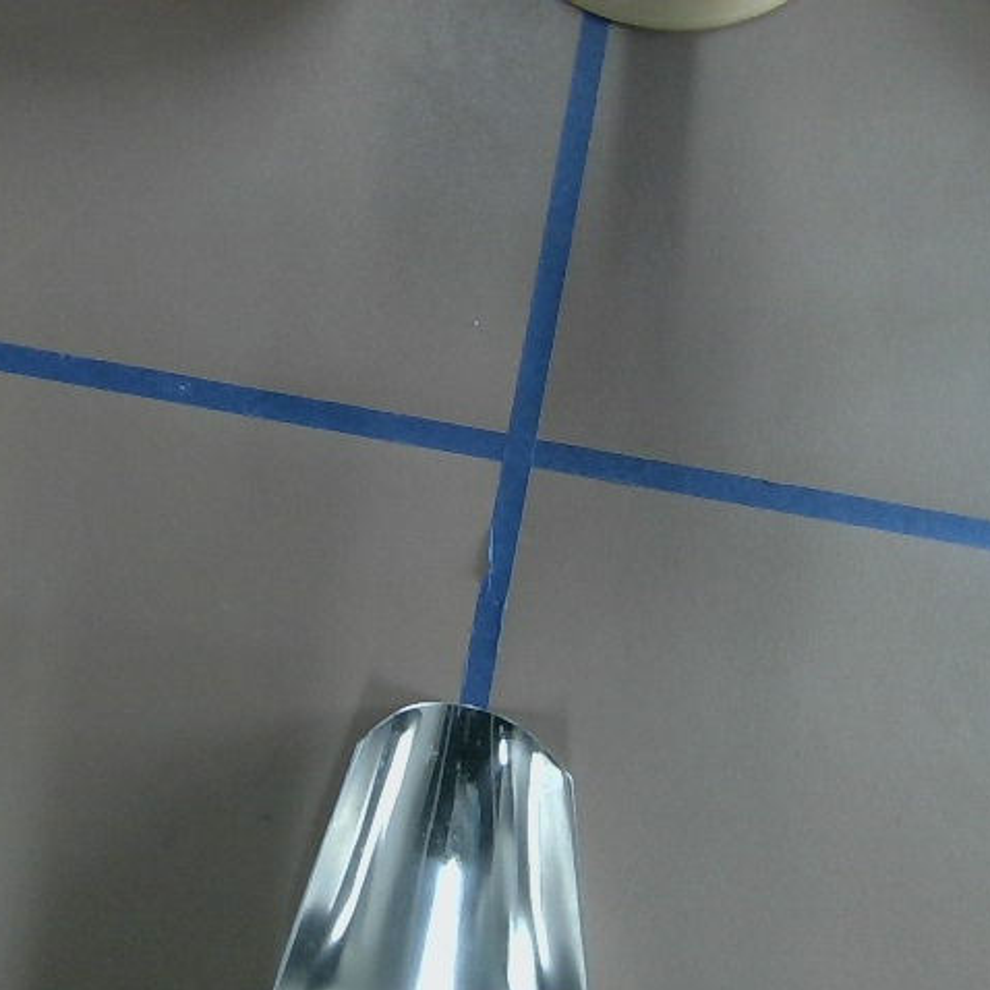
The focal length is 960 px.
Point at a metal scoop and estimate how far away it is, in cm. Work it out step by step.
Position in the image: (440, 891)
Edge pixels: (319, 849), (576, 849)
Apparent span = 576 - 319 = 257 px
Physical span: about 8.2 cm
Depth = focal length * physical span / apparent span = 960 * 8.2 / 257 = 30.6 cm
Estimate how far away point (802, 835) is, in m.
0.323
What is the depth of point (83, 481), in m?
0.329
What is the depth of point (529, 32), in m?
0.339
